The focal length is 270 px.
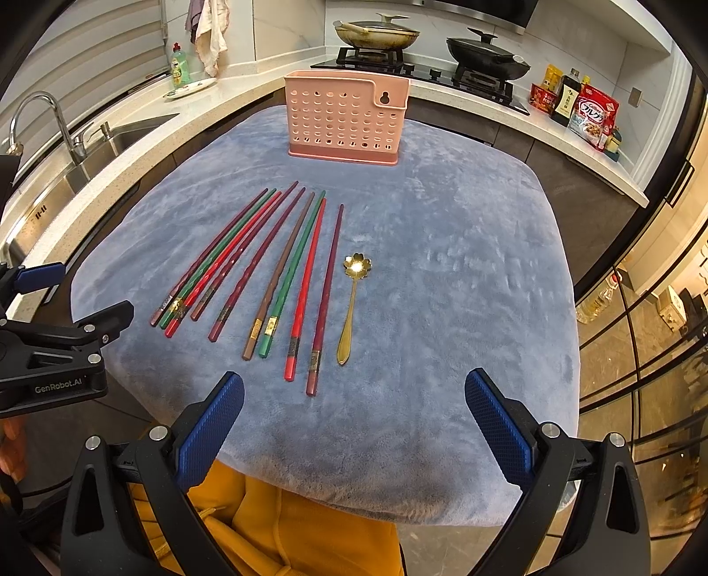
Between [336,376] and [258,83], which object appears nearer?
[336,376]

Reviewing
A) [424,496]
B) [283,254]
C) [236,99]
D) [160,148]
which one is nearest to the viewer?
[424,496]

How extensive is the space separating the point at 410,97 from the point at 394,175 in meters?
0.485

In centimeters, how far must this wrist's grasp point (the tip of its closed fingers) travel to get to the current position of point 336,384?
10.7

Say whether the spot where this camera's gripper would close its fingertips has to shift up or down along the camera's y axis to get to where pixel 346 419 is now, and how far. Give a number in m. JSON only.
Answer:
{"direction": "down", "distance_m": 0.064}

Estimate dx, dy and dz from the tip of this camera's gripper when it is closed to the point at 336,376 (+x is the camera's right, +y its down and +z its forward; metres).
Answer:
(-0.018, 0.032, 0.102)

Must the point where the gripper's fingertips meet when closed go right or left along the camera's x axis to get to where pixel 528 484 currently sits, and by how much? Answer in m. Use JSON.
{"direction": "right", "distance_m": 0.051}

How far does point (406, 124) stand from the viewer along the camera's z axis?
534mm

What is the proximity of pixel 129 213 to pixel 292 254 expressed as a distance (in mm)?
330

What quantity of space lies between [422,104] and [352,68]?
0.956 feet

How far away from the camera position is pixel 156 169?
40.0 cm

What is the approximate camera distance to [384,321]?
0.263 metres

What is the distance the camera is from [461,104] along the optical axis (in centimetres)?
60.6

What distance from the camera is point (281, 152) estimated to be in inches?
16.77

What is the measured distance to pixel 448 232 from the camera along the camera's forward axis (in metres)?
0.335

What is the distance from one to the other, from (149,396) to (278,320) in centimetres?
15.9

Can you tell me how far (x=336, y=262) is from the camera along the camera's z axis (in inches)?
11.74

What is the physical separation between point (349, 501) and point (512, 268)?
320 millimetres

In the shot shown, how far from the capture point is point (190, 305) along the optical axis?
0.835 ft

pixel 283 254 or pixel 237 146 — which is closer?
pixel 283 254

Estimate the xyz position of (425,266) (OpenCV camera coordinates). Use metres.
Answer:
(0.078, -0.035, 0.301)

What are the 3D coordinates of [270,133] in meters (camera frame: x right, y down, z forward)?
(-0.176, -0.336, 0.471)

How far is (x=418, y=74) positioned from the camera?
689 millimetres

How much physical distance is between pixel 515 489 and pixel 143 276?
1.549 feet

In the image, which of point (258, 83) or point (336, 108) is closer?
point (336, 108)

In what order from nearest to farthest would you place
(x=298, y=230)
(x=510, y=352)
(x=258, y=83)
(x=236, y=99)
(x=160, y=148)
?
(x=510, y=352) → (x=298, y=230) → (x=160, y=148) → (x=236, y=99) → (x=258, y=83)

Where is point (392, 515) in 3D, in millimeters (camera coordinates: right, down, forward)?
(30, 176, 169)
